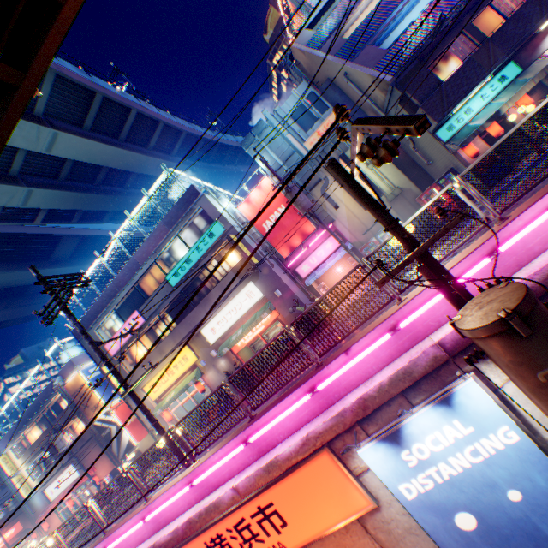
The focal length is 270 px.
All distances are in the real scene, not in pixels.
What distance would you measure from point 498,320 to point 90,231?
42.3 meters

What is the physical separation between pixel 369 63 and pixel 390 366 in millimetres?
16733

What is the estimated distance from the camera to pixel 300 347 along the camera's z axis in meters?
7.14

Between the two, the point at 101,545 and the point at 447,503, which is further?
the point at 101,545

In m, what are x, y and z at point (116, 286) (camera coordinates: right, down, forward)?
(-12.02, 0.95, 20.97)

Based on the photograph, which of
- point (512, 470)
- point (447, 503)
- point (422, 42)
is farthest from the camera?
point (422, 42)

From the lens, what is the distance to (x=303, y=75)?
21.8 meters

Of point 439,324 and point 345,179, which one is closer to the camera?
point 345,179

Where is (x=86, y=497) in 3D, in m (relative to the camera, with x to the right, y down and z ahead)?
(-19.44, 23.18, 28.47)

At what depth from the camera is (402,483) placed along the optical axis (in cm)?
532

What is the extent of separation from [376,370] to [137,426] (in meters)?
28.7

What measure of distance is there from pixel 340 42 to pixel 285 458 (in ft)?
72.8

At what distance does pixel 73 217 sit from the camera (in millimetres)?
29688

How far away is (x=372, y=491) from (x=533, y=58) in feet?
64.1

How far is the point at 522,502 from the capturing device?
4.80 m

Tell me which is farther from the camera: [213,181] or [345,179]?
[213,181]

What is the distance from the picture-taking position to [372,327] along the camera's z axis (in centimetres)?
619

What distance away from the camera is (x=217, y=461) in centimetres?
760

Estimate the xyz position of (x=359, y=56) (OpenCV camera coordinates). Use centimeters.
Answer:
(495, -1265, 1591)

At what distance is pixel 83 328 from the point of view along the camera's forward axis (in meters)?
9.82

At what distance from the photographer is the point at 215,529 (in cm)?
728

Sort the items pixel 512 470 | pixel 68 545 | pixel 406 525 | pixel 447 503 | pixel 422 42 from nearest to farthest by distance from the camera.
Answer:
1. pixel 512 470
2. pixel 447 503
3. pixel 406 525
4. pixel 68 545
5. pixel 422 42

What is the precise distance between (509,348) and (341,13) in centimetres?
2361
